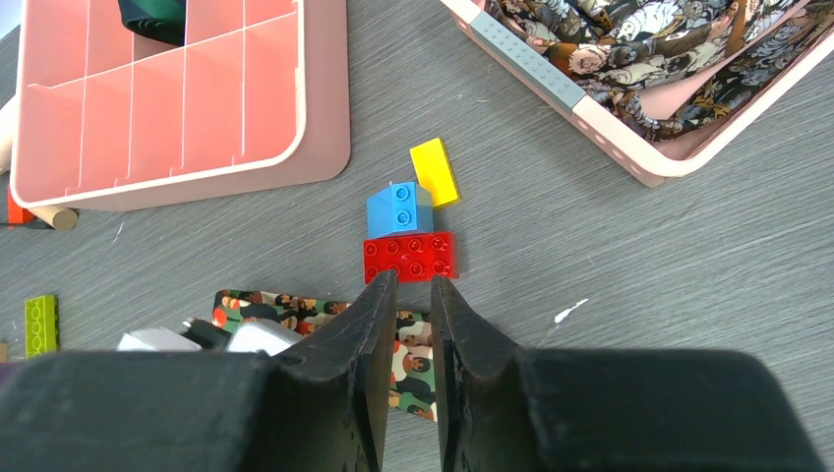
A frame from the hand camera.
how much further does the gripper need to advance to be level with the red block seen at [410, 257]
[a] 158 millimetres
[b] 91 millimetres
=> [b]
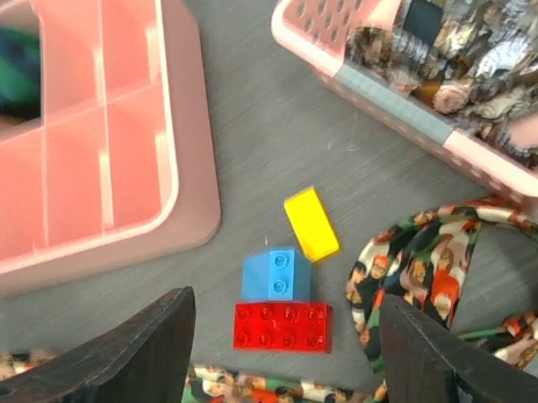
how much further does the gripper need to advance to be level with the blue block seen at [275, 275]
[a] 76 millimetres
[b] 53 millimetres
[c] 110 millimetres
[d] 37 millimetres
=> [c]
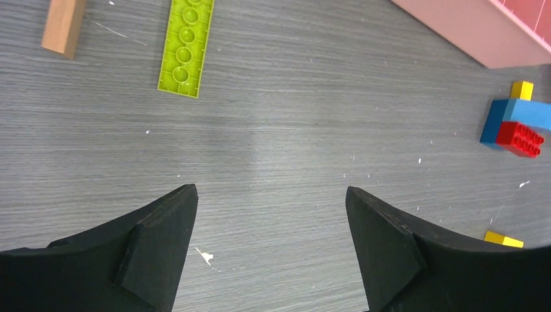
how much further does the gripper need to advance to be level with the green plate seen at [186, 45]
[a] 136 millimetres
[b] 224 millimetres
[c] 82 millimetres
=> [a]
